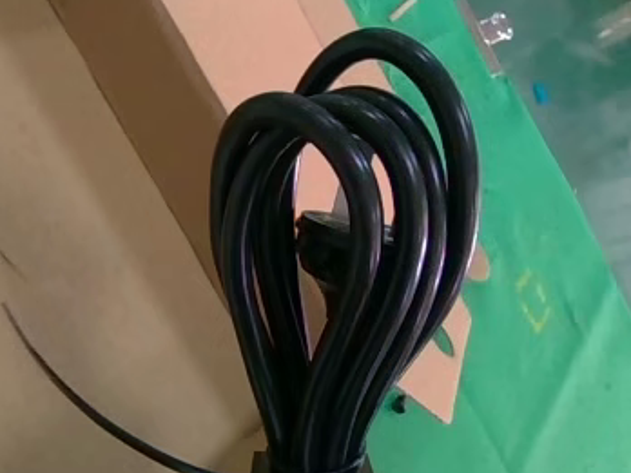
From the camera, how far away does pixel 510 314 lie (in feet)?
1.677

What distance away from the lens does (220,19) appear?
329 millimetres

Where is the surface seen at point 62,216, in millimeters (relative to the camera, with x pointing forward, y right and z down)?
(279, -101, -8)

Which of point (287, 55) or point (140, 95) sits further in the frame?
point (287, 55)

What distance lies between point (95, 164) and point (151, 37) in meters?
0.059

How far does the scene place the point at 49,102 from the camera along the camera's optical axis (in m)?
0.290

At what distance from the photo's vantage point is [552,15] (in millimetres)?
3127

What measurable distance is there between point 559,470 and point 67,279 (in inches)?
14.56

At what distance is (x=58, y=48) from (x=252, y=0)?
0.378 feet

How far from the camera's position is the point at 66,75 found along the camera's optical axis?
0.300 m

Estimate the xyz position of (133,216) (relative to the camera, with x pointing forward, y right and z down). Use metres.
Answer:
(0.304, -0.079, -0.009)

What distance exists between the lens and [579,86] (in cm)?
310.1

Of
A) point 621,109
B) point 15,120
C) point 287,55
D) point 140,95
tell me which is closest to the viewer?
point 15,120

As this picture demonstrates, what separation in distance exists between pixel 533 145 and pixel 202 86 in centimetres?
41.6

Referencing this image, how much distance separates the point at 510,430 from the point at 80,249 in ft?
1.016

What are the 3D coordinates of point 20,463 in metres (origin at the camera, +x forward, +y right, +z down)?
(0.240, -0.101, 0.078)

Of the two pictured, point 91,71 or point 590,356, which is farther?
point 590,356

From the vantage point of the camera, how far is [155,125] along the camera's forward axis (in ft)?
1.002

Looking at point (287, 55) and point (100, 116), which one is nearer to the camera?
point (100, 116)

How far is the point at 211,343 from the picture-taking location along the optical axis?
0.315 m

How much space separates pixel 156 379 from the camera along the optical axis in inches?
11.39

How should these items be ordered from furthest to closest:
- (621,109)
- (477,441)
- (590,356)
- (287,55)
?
1. (621,109)
2. (590,356)
3. (477,441)
4. (287,55)

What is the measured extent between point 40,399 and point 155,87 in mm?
134
